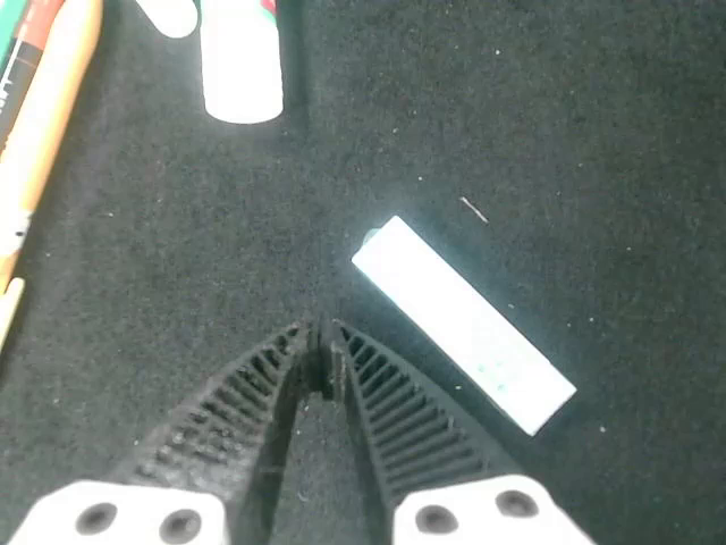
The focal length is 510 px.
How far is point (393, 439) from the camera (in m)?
0.093
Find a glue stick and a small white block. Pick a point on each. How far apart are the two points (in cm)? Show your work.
Glue stick: pixel (241, 59), depth ≈ 13.3 cm
Small white block: pixel (459, 324), depth ≈ 12.4 cm
Gap in the image plane ≈ 8.7 cm
Depth gap = 13.3 - 12.4 = 0.9 cm
Total distance = sqrt(gap in the image plane^2 + depth gap^2) = sqrt(8.7^2 + 0.9^2) = 8.7 cm
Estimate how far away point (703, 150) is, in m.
0.137
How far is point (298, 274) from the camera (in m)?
0.141
